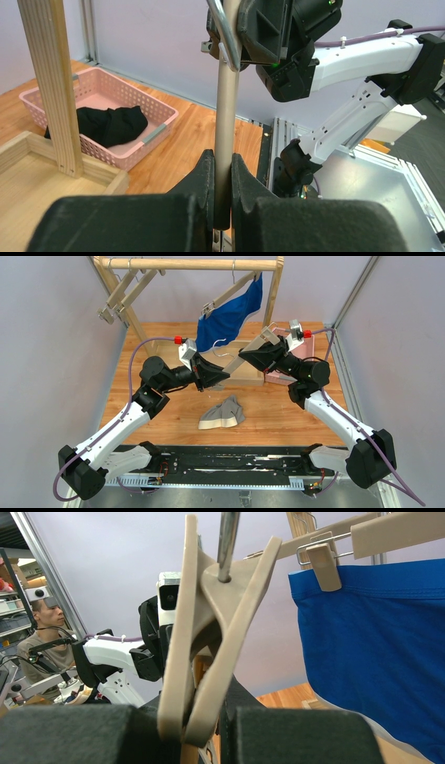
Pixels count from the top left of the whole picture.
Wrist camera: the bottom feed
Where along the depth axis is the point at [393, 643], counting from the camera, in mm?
About 213 mm from the camera.
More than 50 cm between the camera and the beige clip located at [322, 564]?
no
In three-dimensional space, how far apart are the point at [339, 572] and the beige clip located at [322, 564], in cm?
About 2.0 cm, straight-line.
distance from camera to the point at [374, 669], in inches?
Approximately 9.3 in.
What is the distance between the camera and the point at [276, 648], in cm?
It's roughly 81.7 cm from the lens.
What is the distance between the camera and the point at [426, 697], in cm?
About 21.0 cm from the camera.
